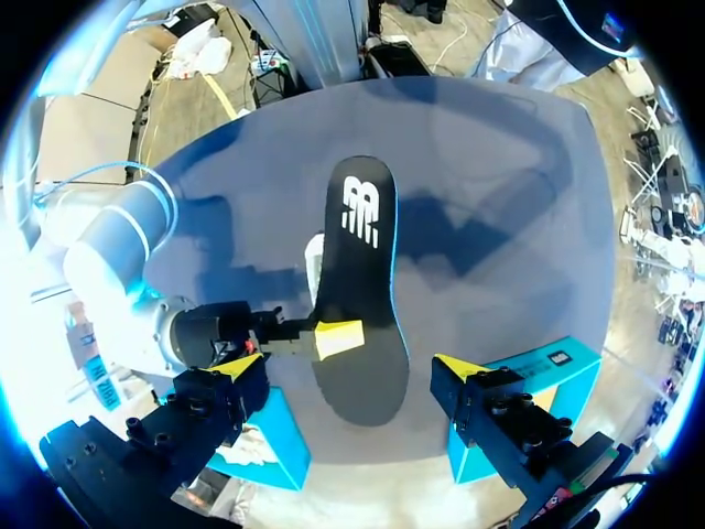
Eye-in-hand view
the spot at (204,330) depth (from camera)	0.17 m
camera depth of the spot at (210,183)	0.44 m
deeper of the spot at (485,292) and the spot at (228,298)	The spot at (228,298)
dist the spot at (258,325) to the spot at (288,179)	0.32 m
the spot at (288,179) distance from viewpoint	0.42 m
